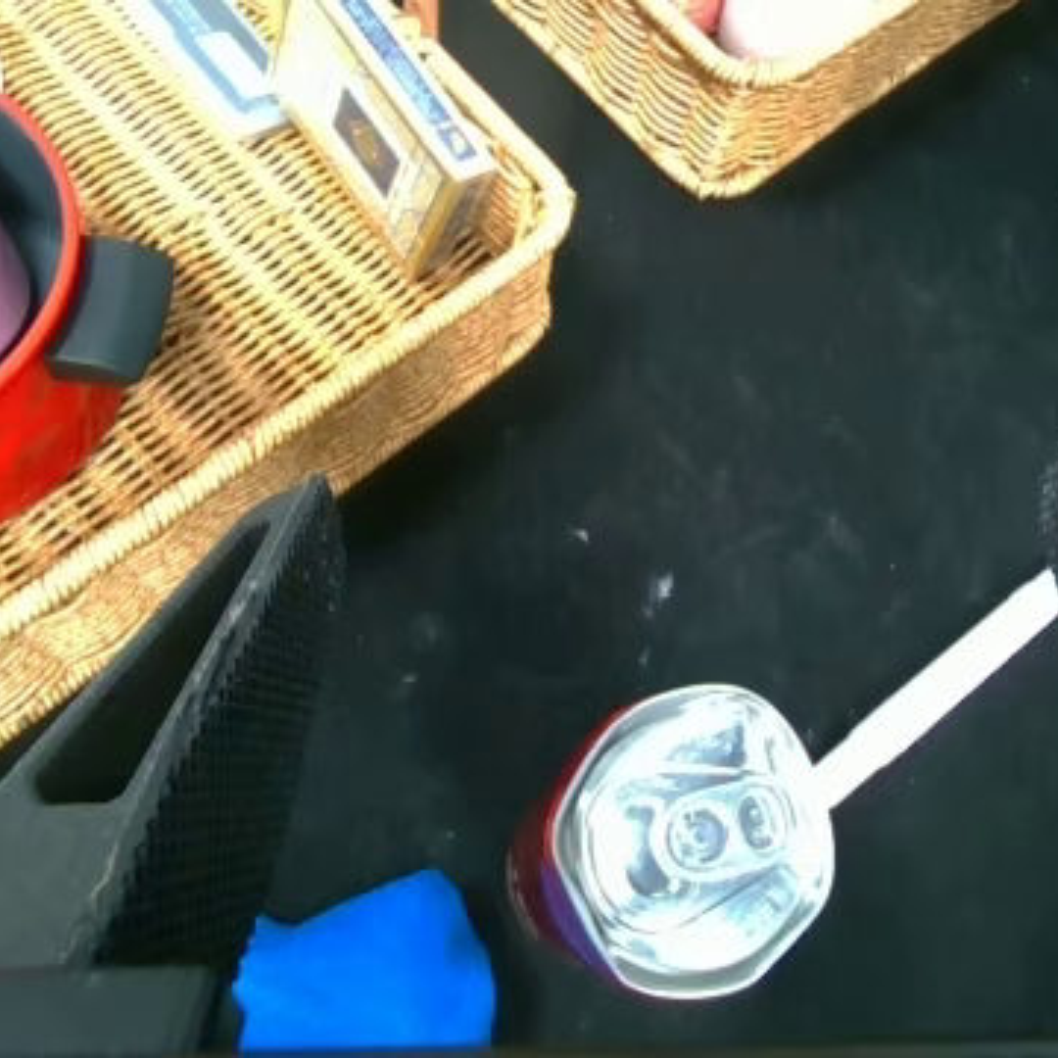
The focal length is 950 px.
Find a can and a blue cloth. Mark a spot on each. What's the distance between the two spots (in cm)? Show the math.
Can: at (674, 841), depth ≈ 17.0 cm
Blue cloth: at (368, 980), depth ≈ 24.5 cm
Gap in the image plane ≈ 9.6 cm
Depth gap = 24.5 − 17.0 = 7.5 cm
Straight-line distance = √(gap in the image plane² + depth gap²) = √(9.6² + 7.5²) = 12.2 cm
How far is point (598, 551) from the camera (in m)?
0.348
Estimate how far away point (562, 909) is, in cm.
17.8
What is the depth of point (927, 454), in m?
0.386
